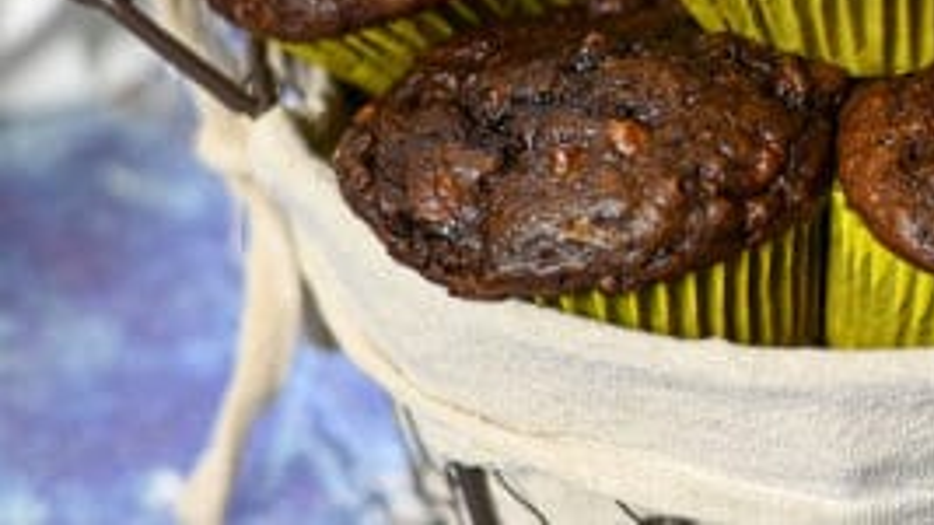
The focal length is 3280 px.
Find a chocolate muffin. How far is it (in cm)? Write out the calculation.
Pixel: (606, 169)
Opposite edges: (341, 141), (823, 194)
Span in the image = √((823 - 341)² + (194 - 141)²) = 485 px
Real span ≈ 6.9 cm
Depth = focal length × real span / span in the image = 3280 × 6.9 / 485 = 46.7 cm
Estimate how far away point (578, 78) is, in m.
0.477
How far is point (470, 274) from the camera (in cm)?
46.3
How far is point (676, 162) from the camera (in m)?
0.464
